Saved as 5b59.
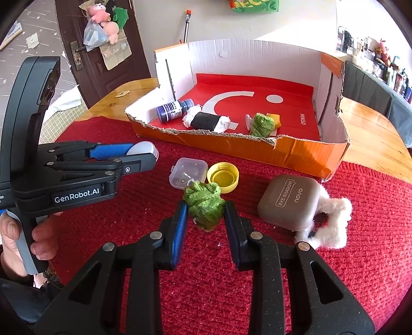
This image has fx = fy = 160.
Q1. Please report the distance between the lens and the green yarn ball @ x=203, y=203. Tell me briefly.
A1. About 0.107 meters.

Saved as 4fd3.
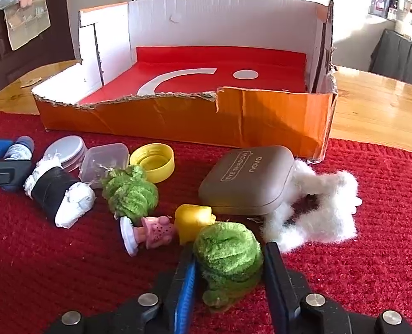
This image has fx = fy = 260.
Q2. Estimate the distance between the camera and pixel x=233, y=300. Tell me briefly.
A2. 0.101 meters, roughly.

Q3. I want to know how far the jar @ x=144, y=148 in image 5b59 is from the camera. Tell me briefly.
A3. About 0.169 meters from the camera.

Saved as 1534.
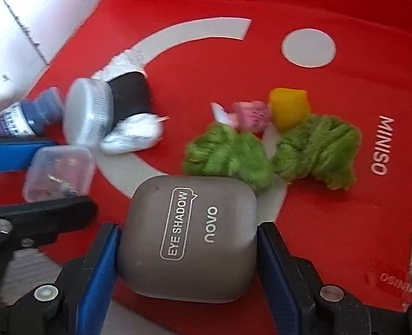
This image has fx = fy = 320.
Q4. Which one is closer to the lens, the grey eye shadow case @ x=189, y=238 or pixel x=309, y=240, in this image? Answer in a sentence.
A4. I'd say the grey eye shadow case @ x=189, y=238.

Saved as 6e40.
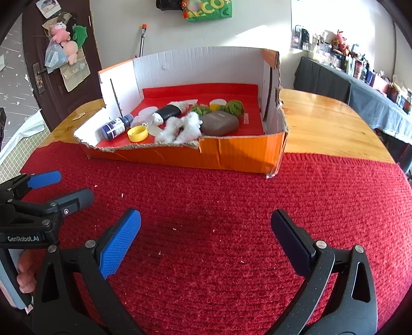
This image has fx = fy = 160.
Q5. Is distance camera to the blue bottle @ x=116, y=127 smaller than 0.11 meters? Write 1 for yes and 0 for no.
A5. 0

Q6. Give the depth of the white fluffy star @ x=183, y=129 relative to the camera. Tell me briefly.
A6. Roughly 0.201 meters.

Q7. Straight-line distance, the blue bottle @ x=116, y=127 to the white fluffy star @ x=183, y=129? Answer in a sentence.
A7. I get 0.115 meters.

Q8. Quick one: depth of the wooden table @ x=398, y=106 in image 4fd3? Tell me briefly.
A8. Estimated at 0.279 meters.

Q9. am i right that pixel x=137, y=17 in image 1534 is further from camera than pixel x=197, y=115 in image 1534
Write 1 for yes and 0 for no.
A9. 1

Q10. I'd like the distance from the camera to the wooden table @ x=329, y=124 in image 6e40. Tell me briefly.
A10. Looks like 0.238 meters.

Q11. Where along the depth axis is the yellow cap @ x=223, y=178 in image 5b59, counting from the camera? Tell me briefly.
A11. Approximately 0.159 meters.

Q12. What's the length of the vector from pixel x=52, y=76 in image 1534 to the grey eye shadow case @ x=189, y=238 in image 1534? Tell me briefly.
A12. Somewhere around 0.177 meters.

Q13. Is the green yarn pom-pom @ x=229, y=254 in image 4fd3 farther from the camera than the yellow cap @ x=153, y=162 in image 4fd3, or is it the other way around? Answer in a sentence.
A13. The yellow cap is further.

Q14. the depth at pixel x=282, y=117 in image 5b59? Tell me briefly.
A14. Maybe 0.220 meters.

